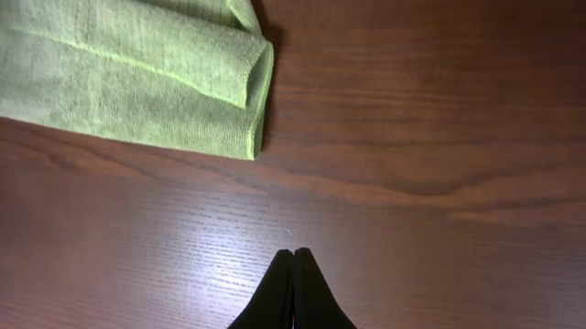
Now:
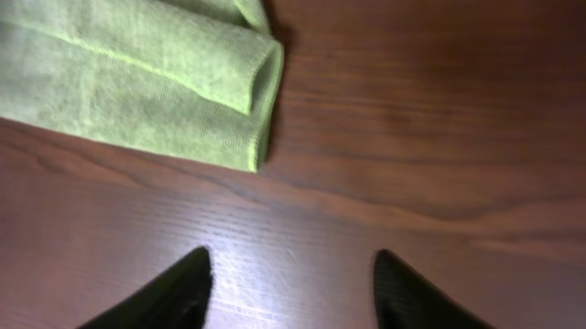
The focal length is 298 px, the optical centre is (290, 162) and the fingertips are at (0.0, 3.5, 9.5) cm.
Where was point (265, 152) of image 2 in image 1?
[261, 142]
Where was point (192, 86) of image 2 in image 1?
[193, 84]
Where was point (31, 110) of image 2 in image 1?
[43, 111]
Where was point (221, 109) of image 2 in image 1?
[220, 105]
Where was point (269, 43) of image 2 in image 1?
[262, 43]
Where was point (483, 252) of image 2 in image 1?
[456, 222]
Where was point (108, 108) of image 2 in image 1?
[115, 107]
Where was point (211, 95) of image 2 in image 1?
[210, 92]
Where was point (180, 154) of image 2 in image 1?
[184, 147]
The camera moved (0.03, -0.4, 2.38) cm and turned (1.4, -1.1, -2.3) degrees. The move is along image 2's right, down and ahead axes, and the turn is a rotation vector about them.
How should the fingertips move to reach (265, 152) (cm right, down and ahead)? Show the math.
In image 1: (261, 142)
Lens distortion: small
Without the rotation = (261, 142) rotated by (-1.4, 1.1, 2.3) degrees = (267, 148)
Shift in y = 148 - 152 = -4 px, too small to triangulate
Depth ≈ 21.1 cm
Right of the camera = (x - centre x) · depth / focal length = (265 - 290) · 21.1 / 298 = -1.8 cm
Down from the camera = (y - centre y) · depth / focal length = (152 - 162) · 21.1 / 298 = -0.7 cm
Offset = (right, down, depth) - fingertips = (-1.8, -0.7, 21.1) - (0.0, 3.5, 9.5) = (-1.8, -4.2, 11.6) cm
Between the fingers? no
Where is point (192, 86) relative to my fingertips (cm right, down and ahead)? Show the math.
In image 1: (193, 84)
Lens distortion: small
Without the rotation = (193, 84) rotated by (-1.4, 1.1, 2.3) degrees = (203, 89)
Shift in x = 203 - 192 = 11 px
Pixels from centre = 203 - 290 = -87 px
Depth = (focal length · move right - pixels from centre · move ahead) / shift = (298 · 0.03 - (-87) · 2.38) / 11 = (8.94 - (-207.06)) / 11 = 216 / 11 = 19.6 cm
Right of the camera = (x - centre x) · depth / focal length = (192 - 290) · 19.6 / 298 = -6.4 cm
Down from the camera = (y - centre y) · depth / focal length = (86 - 162) · 19.6 / 298 = -5.0 cm
Offset = (right, down, depth) - fingertips = (-6.4, -5.0, 19.6) - (0.0, 3.5, 9.5) = (-6.4, -8.5, 10.1) cm
Between the fingers? no
